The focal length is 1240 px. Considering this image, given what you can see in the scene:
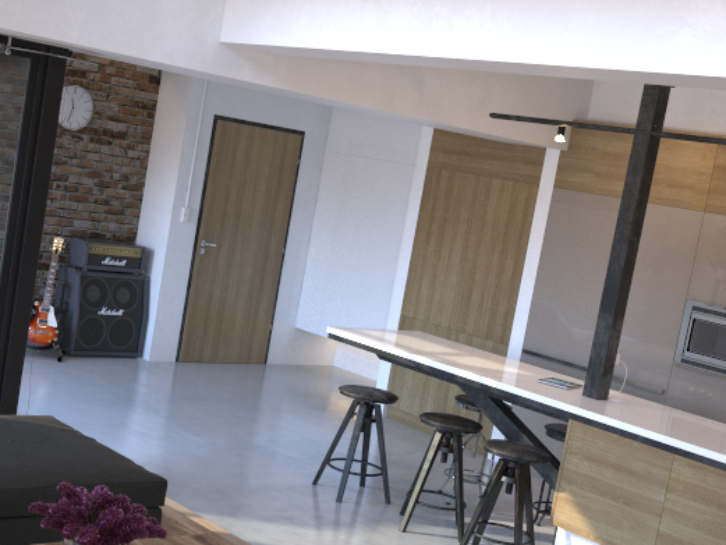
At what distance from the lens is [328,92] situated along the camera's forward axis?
7061 mm

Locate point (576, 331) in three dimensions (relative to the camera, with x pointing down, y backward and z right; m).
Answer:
(0.40, -8.43, 1.45)

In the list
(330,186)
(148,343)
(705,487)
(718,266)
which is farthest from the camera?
(330,186)

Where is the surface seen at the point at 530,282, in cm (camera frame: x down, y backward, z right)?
(7, -874, 117)

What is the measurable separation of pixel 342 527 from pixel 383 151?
4.78 meters

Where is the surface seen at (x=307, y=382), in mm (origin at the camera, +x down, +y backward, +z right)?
(954, -10657, -484)

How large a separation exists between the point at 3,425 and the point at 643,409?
3.30m

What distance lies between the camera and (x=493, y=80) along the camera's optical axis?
7.97 meters

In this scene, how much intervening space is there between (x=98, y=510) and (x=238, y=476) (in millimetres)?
3666

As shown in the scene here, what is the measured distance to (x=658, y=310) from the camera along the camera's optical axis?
7978 millimetres

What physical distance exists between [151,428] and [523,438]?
8.31 ft

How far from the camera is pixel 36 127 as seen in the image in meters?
6.45

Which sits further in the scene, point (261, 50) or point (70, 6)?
point (261, 50)

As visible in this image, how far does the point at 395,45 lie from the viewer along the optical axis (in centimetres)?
554

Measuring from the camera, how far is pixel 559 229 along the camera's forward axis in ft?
28.2

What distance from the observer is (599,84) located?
862 cm

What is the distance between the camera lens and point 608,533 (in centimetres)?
605

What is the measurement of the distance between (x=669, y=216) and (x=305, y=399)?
3.39 meters

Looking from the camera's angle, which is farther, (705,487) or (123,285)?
(123,285)

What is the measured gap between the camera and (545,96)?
27.4ft

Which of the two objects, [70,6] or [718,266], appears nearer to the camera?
[70,6]

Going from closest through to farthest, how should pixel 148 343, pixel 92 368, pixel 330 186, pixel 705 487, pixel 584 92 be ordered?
1. pixel 705 487
2. pixel 584 92
3. pixel 92 368
4. pixel 148 343
5. pixel 330 186

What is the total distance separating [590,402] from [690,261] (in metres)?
1.79
